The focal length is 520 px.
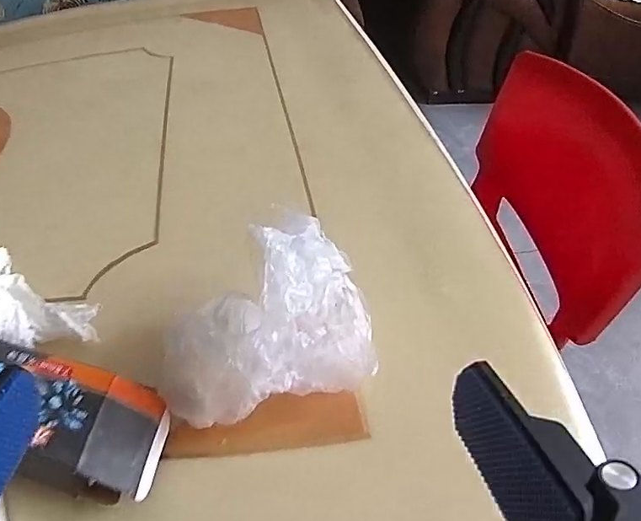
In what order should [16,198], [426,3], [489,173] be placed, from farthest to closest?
[426,3] > [489,173] > [16,198]

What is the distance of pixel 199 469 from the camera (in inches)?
8.33

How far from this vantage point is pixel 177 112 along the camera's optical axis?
16.37 inches

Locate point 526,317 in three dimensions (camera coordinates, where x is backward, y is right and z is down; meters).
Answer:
(-0.278, 0.118, 0.033)

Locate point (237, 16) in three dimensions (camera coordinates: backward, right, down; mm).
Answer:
(-581, -96, -300)

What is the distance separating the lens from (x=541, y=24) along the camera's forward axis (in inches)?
46.69

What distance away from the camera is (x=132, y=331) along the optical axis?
260 mm

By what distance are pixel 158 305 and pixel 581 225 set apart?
0.37 metres

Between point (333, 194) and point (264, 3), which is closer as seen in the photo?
point (333, 194)

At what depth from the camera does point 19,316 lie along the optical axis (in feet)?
0.71

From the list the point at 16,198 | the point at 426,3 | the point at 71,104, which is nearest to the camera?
the point at 16,198

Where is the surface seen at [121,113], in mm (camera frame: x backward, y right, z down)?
(-415, -172, -128)

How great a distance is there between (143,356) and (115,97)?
291 millimetres

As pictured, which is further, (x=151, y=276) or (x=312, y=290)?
(x=151, y=276)

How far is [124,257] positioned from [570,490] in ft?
0.92

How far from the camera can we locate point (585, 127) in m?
0.44

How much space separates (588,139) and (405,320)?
0.993ft

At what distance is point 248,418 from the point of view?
0.23 m

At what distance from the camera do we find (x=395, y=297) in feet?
0.94

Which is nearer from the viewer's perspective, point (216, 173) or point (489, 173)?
point (216, 173)

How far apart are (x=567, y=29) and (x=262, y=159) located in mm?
1207

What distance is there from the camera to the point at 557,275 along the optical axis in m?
0.47

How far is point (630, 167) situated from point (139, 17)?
23.30 inches
